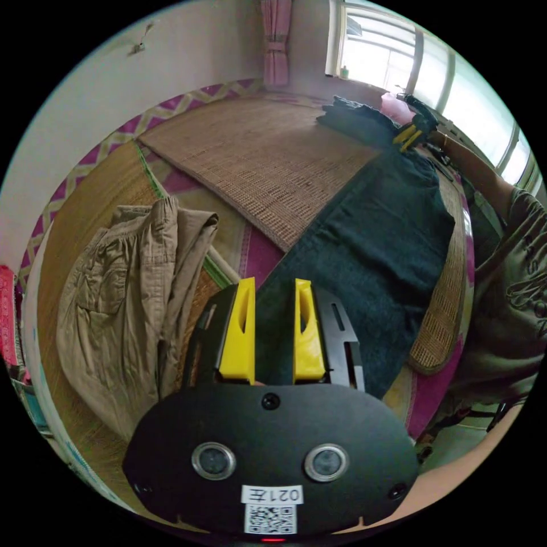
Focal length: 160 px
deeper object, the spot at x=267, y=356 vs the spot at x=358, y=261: spot at x=358, y=261
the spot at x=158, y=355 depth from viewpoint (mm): 176
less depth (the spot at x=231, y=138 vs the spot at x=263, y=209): spot at x=263, y=209
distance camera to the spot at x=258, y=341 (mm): 209
